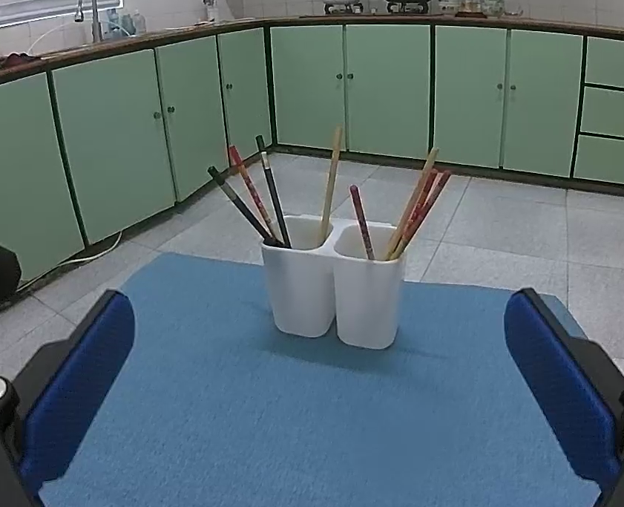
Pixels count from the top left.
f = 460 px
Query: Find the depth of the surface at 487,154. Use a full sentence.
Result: From the lens, the surface at 487,154 is about 2.04 m away.
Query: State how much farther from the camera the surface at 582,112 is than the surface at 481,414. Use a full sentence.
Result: Relative to the camera, the surface at 582,112 is deeper than the surface at 481,414 by 1.31 m.
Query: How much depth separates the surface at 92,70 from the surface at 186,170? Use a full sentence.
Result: From the camera, the surface at 186,170 is more distant than the surface at 92,70 by 0.55 m.
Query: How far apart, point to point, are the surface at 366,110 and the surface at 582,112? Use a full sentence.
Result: In the real scene, the surface at 366,110 and the surface at 582,112 are separated by 1.08 m, point to point.
